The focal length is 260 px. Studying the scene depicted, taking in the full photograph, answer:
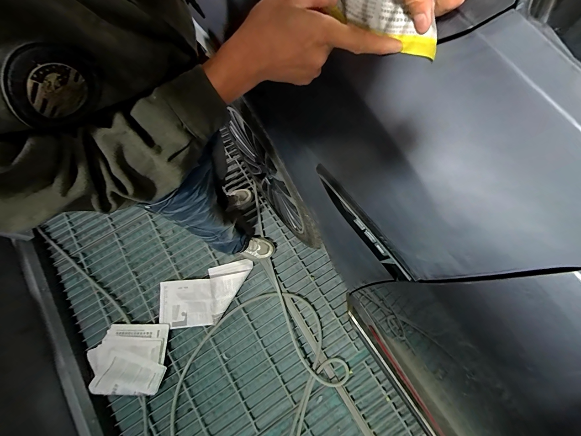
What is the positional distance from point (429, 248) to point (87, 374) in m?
1.26

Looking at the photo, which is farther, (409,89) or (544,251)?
(409,89)

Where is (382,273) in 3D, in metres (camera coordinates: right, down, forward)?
(0.150, 0.091, 0.427)

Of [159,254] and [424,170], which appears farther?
[159,254]

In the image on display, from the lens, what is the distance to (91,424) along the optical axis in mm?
878

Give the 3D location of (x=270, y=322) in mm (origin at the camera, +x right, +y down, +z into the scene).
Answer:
(-88, 465, 1168)

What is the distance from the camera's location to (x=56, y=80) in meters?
0.20

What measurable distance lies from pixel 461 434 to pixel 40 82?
2.849 ft

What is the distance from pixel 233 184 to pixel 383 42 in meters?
1.18

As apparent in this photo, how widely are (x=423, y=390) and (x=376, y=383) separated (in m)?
0.54

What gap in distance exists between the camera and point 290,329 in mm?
1112

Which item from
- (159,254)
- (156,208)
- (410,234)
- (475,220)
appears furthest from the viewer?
(159,254)

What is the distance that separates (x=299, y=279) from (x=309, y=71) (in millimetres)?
1026

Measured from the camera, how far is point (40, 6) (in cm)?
16.0

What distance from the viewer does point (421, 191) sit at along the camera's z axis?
295 mm

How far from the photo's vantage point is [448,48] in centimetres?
24.0

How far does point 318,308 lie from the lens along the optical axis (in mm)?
1184

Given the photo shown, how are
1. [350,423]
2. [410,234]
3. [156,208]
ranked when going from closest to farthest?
[410,234] < [156,208] < [350,423]

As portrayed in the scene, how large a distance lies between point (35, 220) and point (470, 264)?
448 millimetres

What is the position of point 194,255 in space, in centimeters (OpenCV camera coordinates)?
(-45.5, 17.6, 124.6)

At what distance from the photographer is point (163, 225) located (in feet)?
4.24

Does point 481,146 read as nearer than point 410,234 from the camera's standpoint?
Yes

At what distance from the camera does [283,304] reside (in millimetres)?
1156
